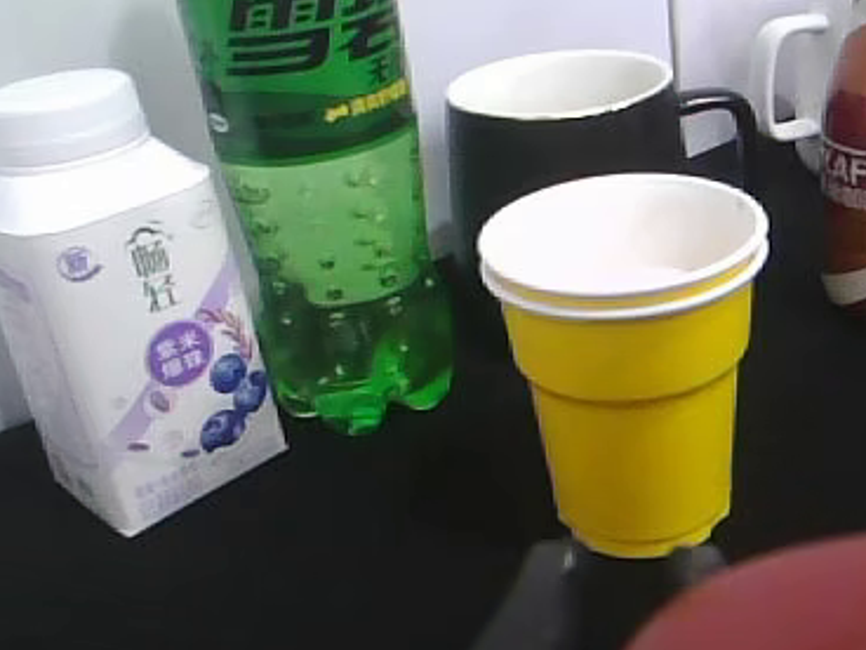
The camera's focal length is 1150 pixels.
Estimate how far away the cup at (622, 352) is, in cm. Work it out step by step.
Physical size ≈ 10.1 cm
Edges: (622, 175), (622, 556)
Apparent size = 556 − 175 = 381 px
Depth = focal length × physical size / apparent size = 1150 × 10.1 / 381 = 30.5 cm
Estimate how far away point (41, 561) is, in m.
0.315
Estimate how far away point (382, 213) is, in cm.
33.7
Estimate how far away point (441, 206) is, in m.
0.471
